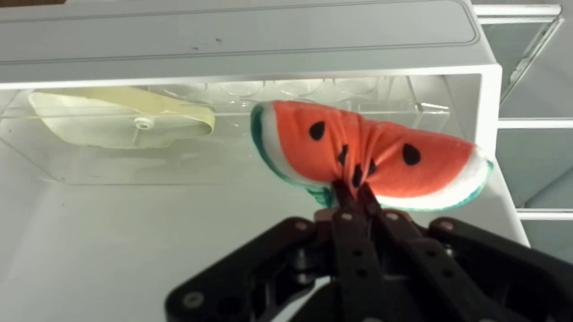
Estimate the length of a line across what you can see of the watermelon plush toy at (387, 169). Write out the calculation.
Physical span ≈ 11.2 cm
Edges: (252, 139), (480, 190)
Span in the image = √((480 − 252)² + (190 − 139)²) = 234 px
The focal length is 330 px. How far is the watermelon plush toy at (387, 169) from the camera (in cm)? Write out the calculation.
Depth = focal length × physical span / span in the image = 330 × 11.2 / 234 = 15.8 cm
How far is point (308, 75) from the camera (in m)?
0.195
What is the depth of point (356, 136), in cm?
16.2
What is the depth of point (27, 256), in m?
0.318
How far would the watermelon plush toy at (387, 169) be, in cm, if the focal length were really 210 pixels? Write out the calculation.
Depth = focal length × physical span / span in the image = 210 × 11.2 / 234 = 10.1 cm
